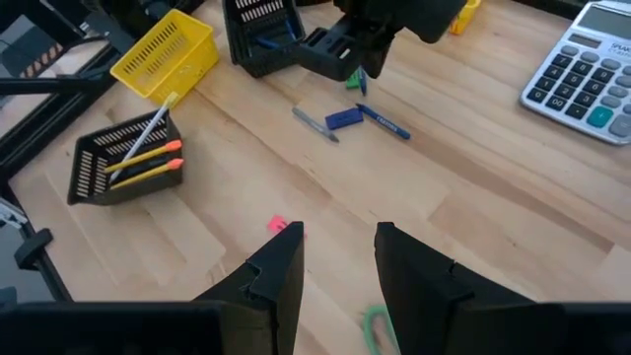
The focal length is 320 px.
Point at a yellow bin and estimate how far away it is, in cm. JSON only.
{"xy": [154, 54], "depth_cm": 55.4}
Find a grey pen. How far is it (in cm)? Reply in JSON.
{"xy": [299, 112], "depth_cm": 46.3}
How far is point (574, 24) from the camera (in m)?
0.385
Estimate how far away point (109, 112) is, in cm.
56.3
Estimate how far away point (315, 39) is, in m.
0.281
